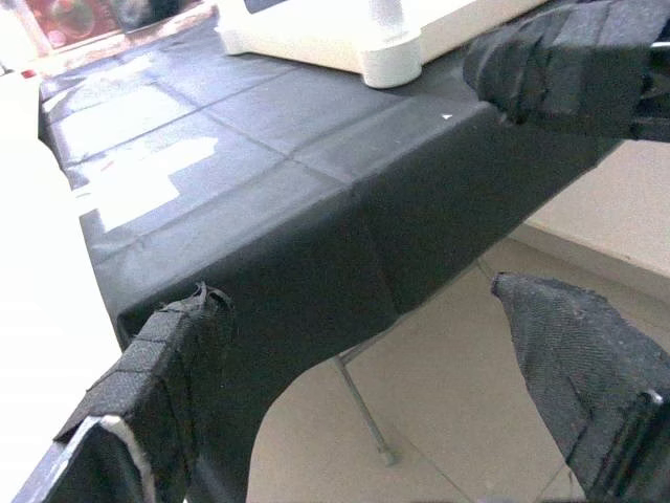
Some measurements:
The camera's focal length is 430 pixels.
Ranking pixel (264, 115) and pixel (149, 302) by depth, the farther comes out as pixel (264, 115).
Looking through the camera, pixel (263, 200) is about 28.4 cm away.
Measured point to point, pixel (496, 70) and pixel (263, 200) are 19.2 cm apart.
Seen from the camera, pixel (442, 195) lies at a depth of 30.4 cm.
